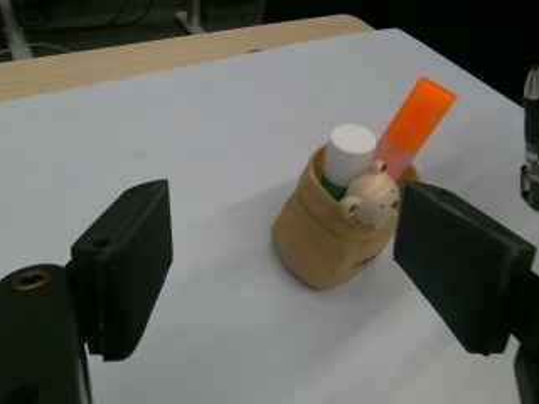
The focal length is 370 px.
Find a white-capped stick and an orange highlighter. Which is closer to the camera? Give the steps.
White-capped stick: at (347, 154), depth ≈ 19.3 cm
Orange highlighter: at (411, 125), depth ≈ 21.9 cm
Depths: 19.3 < 21.9
Closer: white-capped stick
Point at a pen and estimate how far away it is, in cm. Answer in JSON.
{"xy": [534, 140], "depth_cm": 20.8}
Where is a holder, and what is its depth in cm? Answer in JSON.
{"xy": [317, 244], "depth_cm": 22.8}
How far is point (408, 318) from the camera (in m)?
0.254
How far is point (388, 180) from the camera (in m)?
0.188
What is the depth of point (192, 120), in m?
0.349
